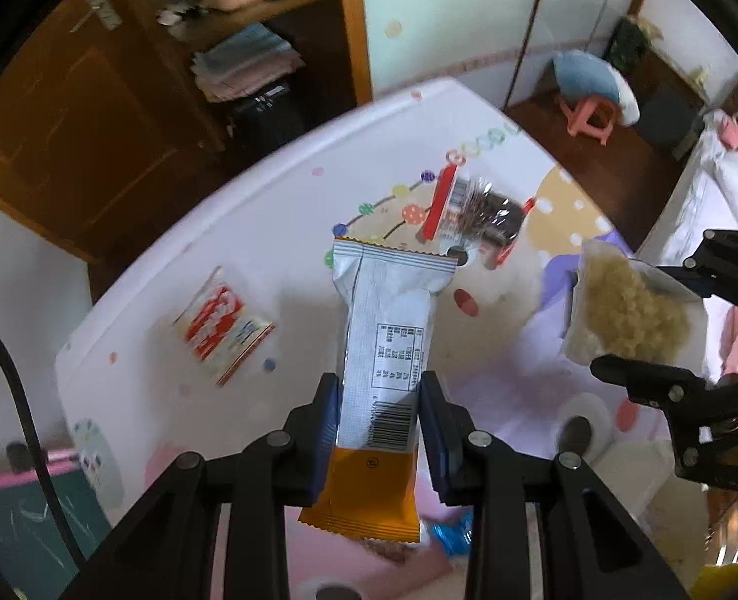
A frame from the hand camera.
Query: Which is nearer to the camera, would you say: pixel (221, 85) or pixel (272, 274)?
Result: pixel (272, 274)
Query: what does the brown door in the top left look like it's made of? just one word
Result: wood
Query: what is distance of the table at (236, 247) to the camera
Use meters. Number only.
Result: 0.256
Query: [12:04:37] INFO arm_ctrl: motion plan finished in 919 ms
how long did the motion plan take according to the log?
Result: 919 ms
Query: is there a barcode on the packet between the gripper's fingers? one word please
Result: yes
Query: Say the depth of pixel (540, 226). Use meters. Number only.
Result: 0.240
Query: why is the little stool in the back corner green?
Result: the little stool in the back isn't green, it's a pinkish red.
